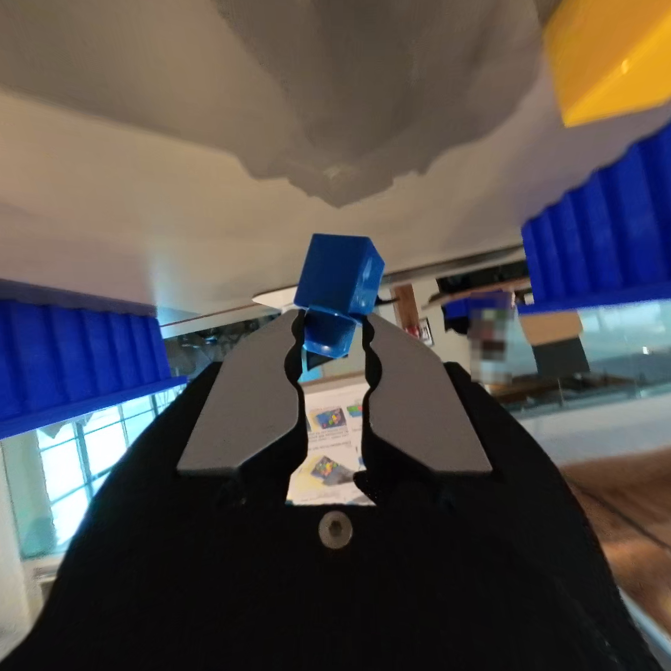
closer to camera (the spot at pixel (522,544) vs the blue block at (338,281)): The spot at pixel (522,544).
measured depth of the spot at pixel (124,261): 19.7 cm.
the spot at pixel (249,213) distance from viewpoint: 16.6 cm.
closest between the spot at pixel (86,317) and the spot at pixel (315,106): The spot at pixel (315,106).
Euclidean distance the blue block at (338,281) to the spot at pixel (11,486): 464.3 cm.
